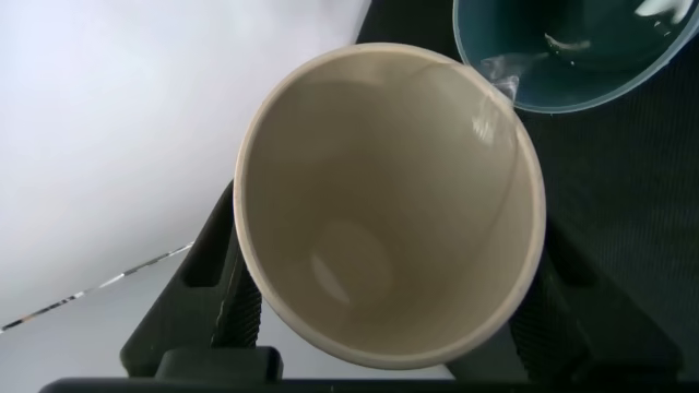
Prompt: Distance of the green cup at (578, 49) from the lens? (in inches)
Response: That's 7.6 inches.

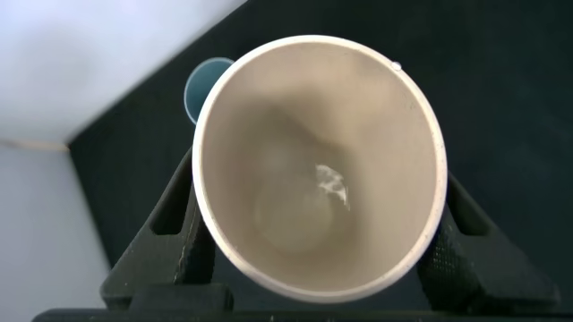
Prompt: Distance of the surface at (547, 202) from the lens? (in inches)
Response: That's 10.6 inches.

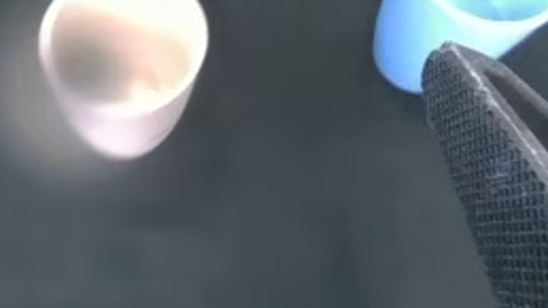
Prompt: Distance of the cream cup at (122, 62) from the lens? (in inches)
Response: That's 15.7 inches.

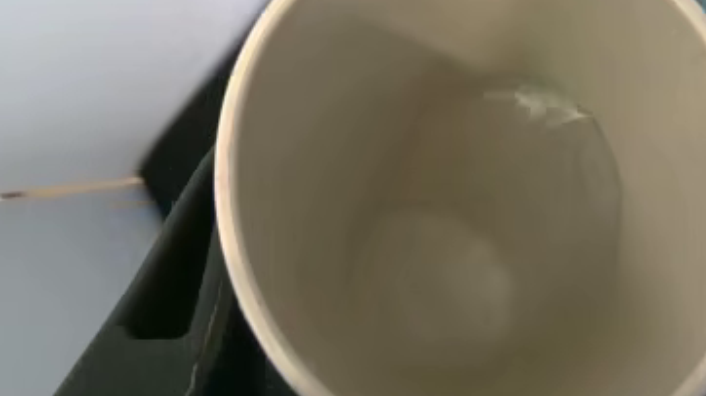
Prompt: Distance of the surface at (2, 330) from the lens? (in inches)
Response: That's 14.5 inches.

